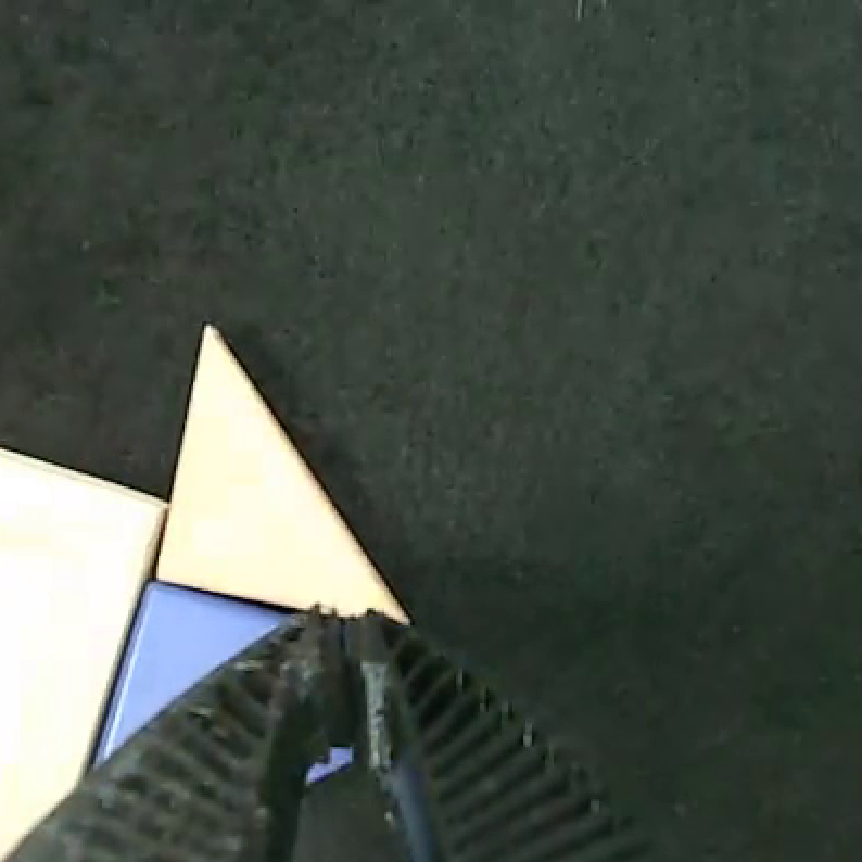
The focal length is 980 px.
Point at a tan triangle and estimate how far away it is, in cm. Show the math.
Pixel: (255, 530)
Endpoints: (157, 572), (309, 472)
Size in the image = sqrt((309 - 157)**2 + (572 - 472)**2) = 182 px
True size ~ 2.5 cm
Depth = focal length * true size / size in the image = 980 * 2.5 / 182 = 13.5 cm
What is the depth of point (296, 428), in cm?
14.0
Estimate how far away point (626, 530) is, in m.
0.142
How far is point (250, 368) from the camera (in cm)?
14.0
